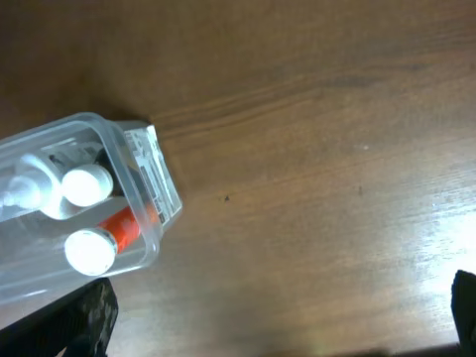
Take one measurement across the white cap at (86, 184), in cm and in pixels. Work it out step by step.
True size ≈ 2.9 cm
Opposite edges: (79, 166), (95, 204)
Apparent size = √((95 − 79)² + (204 − 166)²) = 41 px
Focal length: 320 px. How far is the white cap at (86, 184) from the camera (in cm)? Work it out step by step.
Depth = focal length × true size ÷ apparent size = 320 × 2.9 ÷ 41 = 22.6 cm
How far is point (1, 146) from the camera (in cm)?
25.2
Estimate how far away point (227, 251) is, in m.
0.367
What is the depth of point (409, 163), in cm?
32.2
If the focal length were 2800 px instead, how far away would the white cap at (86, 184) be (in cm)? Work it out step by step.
Depth = focal length × true size ÷ apparent size = 2800 × 2.9 ÷ 41 = 198.0 cm
